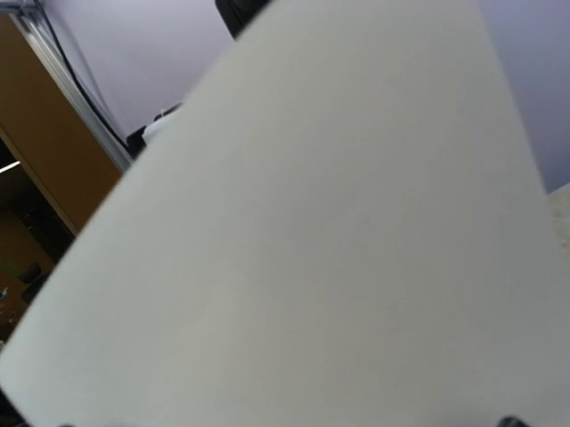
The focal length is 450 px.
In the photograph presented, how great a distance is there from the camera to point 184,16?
0.663m

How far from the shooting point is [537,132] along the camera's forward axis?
0.636 metres

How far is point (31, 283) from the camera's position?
4872mm

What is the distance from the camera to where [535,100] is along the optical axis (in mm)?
620

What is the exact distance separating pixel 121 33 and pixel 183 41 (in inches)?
4.39

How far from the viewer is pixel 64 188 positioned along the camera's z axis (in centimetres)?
154.3

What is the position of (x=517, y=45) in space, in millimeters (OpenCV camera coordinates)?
(346, -246, 598)

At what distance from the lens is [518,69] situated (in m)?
0.610

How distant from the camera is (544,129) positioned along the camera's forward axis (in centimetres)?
63.2

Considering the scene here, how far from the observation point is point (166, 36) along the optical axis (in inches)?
26.81

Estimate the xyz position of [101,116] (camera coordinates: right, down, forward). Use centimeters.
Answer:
(-31.4, -17.1, 76.0)

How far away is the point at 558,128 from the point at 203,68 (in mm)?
561

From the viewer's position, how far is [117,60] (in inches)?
28.15

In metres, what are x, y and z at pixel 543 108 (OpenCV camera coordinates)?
(0.398, -0.160, 0.621)
